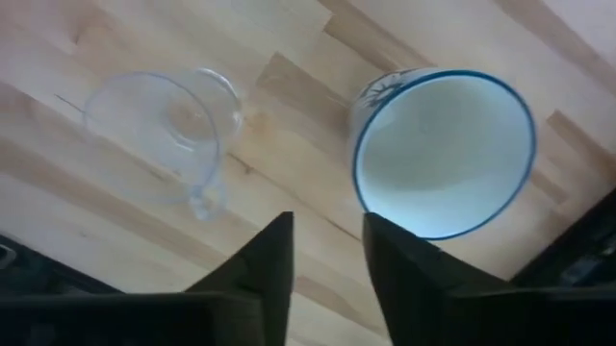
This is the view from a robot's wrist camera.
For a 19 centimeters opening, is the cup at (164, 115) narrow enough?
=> yes
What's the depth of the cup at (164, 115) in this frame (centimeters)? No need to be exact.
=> 24
